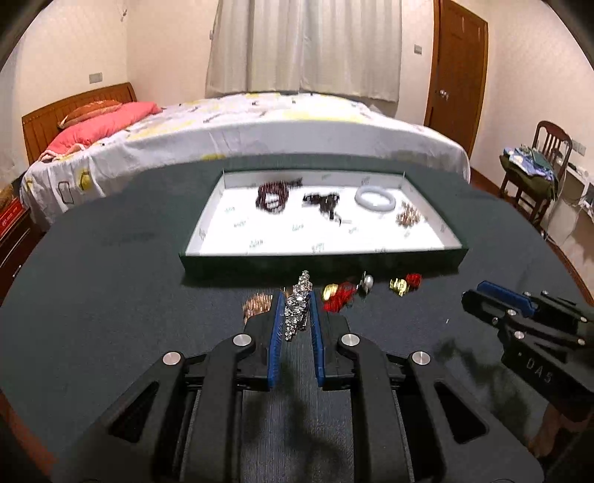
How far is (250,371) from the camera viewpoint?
0.210 feet

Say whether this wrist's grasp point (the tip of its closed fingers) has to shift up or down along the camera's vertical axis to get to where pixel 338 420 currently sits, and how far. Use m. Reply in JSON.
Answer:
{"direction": "down", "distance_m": 0.094}

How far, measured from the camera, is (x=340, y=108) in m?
0.903

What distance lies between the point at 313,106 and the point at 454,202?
744mm

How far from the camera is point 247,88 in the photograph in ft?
5.148

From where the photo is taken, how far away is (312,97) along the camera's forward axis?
4.549 feet

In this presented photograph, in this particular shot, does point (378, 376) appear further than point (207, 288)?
No

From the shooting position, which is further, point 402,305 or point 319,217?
point 319,217

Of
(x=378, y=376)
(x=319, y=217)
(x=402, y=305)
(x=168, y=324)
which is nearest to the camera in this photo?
(x=378, y=376)

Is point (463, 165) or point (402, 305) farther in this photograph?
point (463, 165)

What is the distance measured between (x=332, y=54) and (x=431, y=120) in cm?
116.4

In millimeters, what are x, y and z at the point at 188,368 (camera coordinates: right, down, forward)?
(-37, 43, 62)

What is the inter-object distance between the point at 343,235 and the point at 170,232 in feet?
0.761

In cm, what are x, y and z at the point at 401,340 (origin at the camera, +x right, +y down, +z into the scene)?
(9.2, 8.9, 17.4)

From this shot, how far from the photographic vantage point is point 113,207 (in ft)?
1.097

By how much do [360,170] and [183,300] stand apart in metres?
0.336

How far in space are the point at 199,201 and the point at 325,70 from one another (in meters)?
1.770

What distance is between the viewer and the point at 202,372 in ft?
0.203

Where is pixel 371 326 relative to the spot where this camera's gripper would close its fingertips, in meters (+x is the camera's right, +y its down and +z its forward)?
(0.067, 0.043, 0.057)

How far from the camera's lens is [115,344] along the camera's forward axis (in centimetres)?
15.0

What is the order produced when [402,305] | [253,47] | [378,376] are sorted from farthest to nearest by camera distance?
[253,47] → [402,305] → [378,376]

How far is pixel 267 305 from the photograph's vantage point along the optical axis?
0.661 feet

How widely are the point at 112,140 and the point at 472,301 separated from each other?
1.075 meters

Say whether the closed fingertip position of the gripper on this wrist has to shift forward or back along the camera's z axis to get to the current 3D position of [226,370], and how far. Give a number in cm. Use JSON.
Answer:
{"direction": "back", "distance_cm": 7.2}

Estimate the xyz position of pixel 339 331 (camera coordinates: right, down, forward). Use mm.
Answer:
(16, 35, 83)

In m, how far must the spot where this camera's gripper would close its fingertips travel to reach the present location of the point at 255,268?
0.094

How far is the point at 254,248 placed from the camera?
26.2cm
